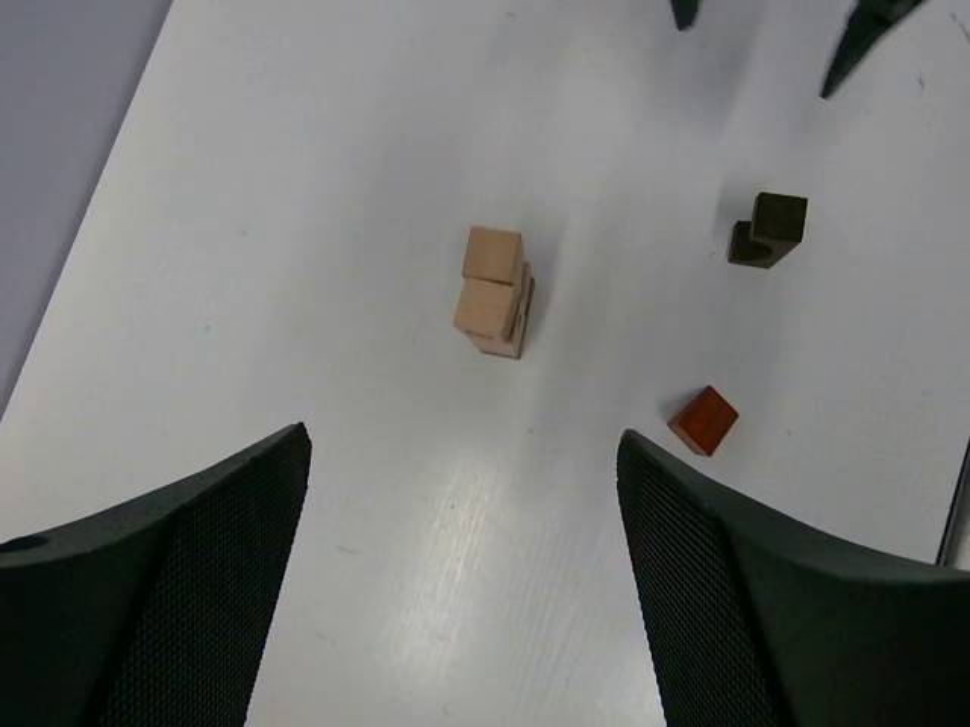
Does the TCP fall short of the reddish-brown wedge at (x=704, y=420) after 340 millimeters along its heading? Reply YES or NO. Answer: NO.
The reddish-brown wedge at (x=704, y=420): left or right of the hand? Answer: Easy: right.
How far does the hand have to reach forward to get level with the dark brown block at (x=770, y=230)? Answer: About 222 millimeters along the axis.
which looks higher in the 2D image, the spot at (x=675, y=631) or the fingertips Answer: The fingertips are higher in the 2D image.
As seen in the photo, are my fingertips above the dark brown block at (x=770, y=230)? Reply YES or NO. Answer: NO.
